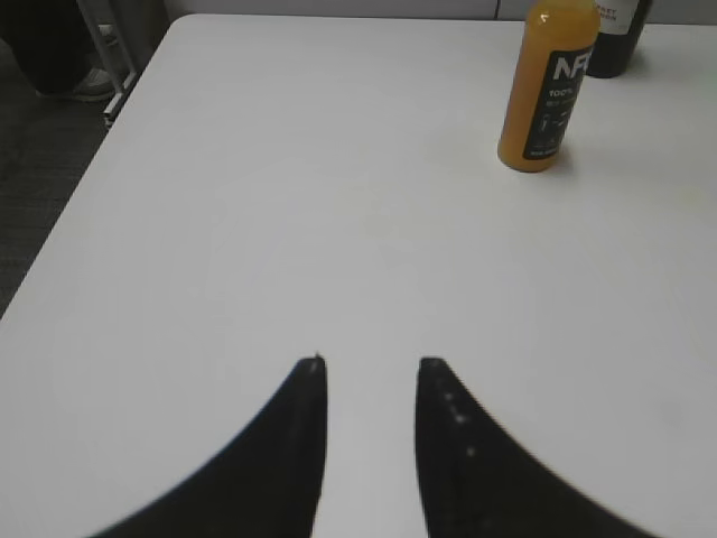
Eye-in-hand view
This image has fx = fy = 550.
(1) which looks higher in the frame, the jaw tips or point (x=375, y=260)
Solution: Point (x=375, y=260)
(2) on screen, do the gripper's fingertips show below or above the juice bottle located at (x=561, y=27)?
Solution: Below
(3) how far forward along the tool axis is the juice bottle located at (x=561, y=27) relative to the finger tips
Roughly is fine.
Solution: About 34cm
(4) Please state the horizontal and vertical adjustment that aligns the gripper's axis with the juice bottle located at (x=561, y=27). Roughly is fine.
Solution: Right by 14cm, up by 9cm
